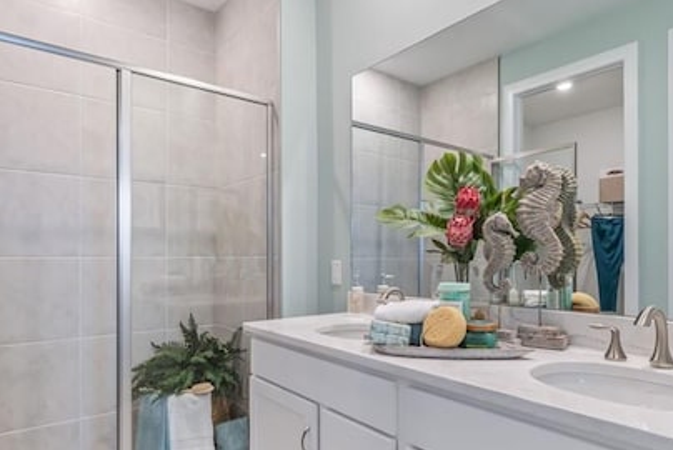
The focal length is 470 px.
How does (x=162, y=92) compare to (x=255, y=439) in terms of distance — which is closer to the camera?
(x=255, y=439)

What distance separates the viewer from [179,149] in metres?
2.19

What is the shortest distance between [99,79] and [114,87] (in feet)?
0.93

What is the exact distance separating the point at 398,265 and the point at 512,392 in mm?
1052

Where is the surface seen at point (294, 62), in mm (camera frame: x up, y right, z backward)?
(744, -183, -2264)

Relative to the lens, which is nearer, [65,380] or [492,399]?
[492,399]

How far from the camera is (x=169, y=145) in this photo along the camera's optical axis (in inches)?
84.8

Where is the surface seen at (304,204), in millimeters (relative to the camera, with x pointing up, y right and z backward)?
(90, -141, -2228)

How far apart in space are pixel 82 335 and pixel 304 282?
1022 mm

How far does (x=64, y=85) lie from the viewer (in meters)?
2.27

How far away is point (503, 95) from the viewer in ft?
4.72

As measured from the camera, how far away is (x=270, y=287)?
2191 millimetres

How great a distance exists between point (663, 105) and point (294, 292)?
5.22ft

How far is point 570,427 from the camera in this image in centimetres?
67

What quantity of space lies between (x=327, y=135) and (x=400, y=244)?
2.26 feet

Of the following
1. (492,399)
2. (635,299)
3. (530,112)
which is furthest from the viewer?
(530,112)

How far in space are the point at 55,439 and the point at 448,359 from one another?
6.45ft

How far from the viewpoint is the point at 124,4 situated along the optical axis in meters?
2.52

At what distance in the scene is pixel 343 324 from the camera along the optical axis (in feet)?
5.43

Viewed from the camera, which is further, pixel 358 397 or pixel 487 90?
pixel 487 90

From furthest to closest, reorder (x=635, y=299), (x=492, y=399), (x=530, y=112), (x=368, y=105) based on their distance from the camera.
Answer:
(x=368, y=105) > (x=530, y=112) > (x=635, y=299) > (x=492, y=399)

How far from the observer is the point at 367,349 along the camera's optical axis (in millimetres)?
1185

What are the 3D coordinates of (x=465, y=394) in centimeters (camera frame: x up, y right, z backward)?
(-32, 25, -84)
